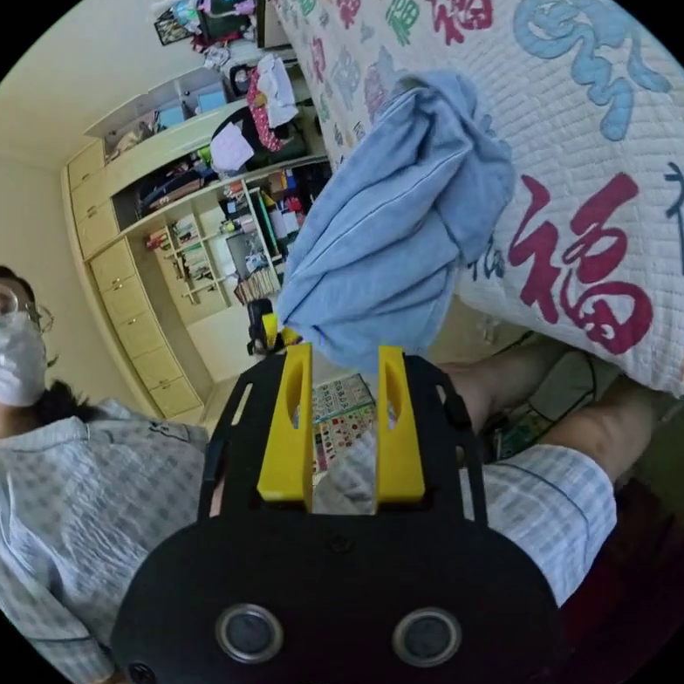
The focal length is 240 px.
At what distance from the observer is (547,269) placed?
209mm

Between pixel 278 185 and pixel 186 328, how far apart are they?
2.10 m

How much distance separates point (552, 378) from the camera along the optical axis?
0.76 m

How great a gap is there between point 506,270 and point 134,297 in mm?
3091

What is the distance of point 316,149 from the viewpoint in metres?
2.00

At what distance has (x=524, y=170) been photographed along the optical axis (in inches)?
7.02

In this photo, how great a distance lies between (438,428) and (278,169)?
2648 millimetres

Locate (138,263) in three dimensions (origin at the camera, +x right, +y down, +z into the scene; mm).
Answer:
(-2197, -873, 2036)

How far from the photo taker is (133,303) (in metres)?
2.10

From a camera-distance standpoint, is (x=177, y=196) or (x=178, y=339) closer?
(x=177, y=196)

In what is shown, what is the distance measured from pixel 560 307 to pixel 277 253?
8.321ft

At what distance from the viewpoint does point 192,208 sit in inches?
83.66

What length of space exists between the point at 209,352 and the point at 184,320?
0.55 metres

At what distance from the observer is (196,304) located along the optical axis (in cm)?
275.4

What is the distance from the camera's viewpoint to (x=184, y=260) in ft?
8.09

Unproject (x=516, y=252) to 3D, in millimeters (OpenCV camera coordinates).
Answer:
(211, -110, 244)

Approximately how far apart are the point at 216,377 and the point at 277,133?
3042mm

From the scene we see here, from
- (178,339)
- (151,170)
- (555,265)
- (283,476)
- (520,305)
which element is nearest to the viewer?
(283,476)

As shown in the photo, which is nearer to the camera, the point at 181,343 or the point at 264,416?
the point at 264,416

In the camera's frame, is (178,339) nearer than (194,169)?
No

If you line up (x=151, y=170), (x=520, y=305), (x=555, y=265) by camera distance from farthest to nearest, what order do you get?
1. (x=151, y=170)
2. (x=520, y=305)
3. (x=555, y=265)

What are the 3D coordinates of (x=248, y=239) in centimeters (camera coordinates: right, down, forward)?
(-98.9, -108.8, 236.9)

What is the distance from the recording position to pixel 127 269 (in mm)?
1966
